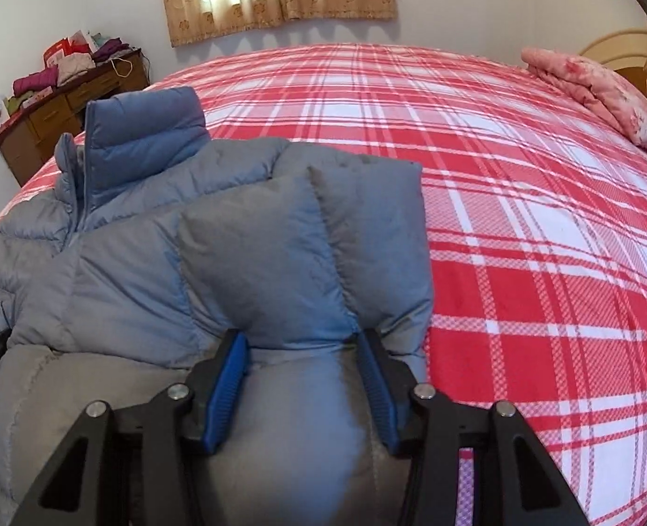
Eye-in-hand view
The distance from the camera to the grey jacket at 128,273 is 11 centimetres.
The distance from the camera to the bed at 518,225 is 16 centimetres.
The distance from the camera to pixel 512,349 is 11 centimetres.
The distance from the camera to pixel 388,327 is 11 centimetres.
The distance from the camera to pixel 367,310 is 11 centimetres.
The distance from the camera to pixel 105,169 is 16 centimetres.
